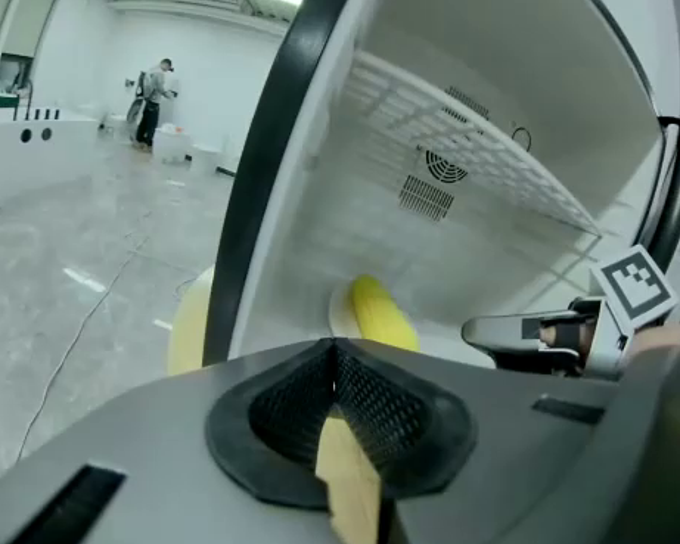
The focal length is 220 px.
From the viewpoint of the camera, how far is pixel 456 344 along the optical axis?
0.36m

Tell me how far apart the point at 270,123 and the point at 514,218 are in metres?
0.42

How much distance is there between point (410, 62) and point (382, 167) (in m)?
0.15

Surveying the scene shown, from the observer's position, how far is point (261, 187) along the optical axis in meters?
0.09

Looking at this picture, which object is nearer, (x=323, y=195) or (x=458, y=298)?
(x=323, y=195)

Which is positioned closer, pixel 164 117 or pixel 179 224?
pixel 179 224

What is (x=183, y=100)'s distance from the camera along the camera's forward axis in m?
2.38

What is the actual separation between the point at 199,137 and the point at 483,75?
3.97 meters

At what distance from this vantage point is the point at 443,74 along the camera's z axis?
0.21 metres

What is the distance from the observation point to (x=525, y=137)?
26.2 cm

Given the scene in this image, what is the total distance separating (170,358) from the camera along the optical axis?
0.20 meters

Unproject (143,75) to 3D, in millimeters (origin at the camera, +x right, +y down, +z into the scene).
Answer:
(-3044, -2881, 1847)

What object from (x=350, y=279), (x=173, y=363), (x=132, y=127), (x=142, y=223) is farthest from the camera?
(x=132, y=127)

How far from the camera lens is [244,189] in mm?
89

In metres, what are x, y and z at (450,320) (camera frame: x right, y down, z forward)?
(0.207, 0.096, 0.403)

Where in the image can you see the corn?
(381, 311)

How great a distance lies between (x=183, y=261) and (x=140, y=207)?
2.927 feet

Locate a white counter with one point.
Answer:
(0, 145)

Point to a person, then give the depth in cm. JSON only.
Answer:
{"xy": [155, 99], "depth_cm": 213.2}

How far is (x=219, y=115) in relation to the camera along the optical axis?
264.5cm
